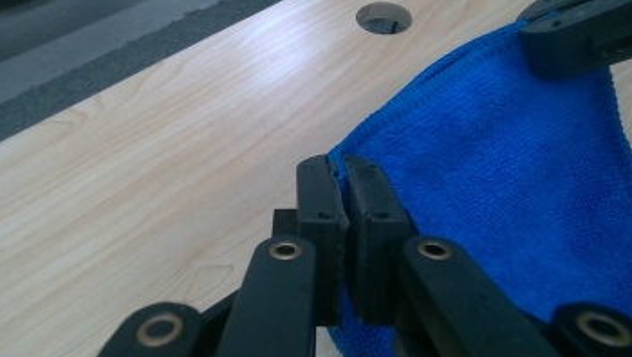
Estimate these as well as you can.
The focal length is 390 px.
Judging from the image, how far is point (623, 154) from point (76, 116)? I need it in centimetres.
32.8
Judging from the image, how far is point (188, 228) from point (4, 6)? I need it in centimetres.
171.6
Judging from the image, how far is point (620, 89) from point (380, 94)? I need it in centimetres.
17.5
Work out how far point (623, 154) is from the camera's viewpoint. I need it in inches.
6.5
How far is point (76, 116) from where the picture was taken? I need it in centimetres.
28.2
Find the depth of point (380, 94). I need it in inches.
11.5
